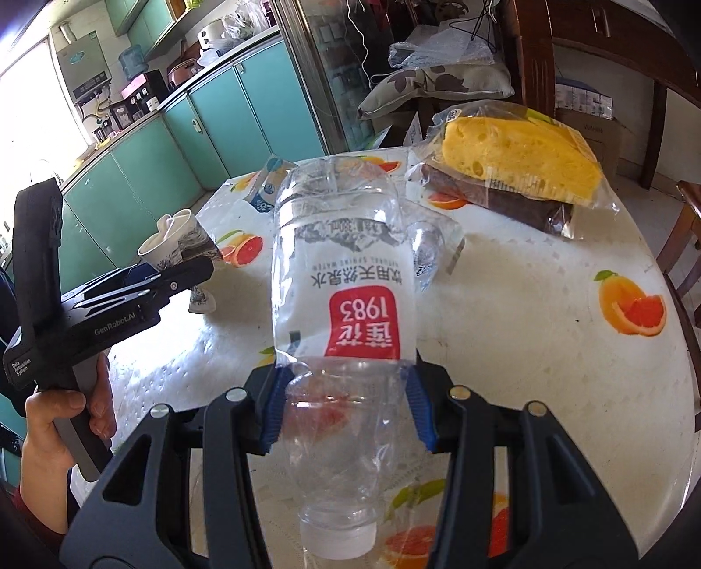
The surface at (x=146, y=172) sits 1.258 metres from the camera.
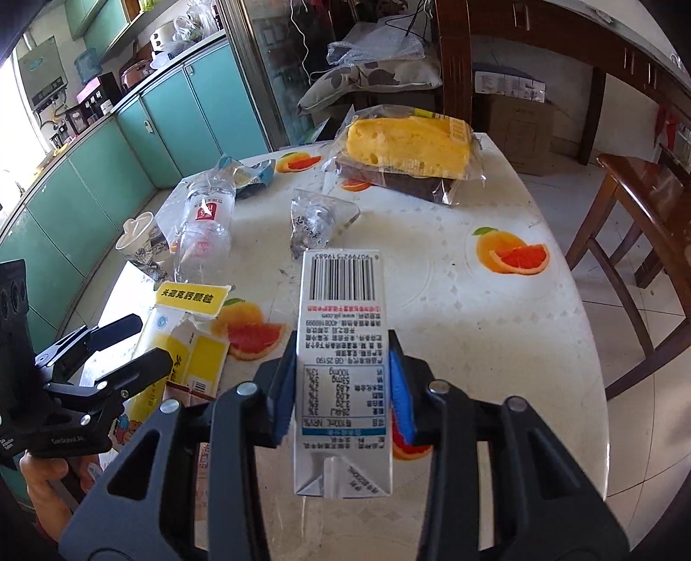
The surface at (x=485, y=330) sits 0.160 metres from the camera.
